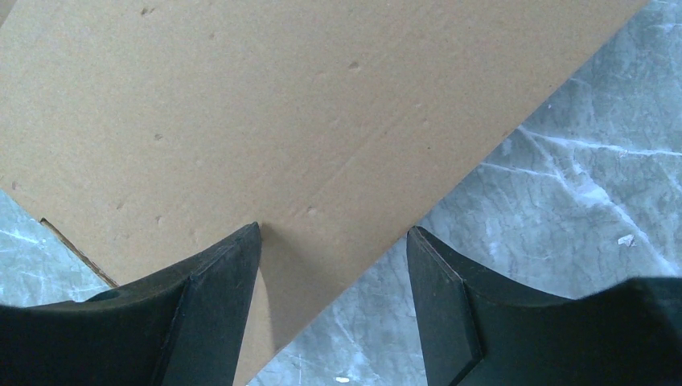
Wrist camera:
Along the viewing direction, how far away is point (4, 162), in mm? 166 millimetres
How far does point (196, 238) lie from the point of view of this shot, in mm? 159 millimetres
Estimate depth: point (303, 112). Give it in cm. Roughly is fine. 14 centimetres
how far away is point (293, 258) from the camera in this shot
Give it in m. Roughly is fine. 0.15 metres
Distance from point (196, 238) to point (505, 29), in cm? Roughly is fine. 15 centimetres
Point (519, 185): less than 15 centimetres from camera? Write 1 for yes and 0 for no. 0
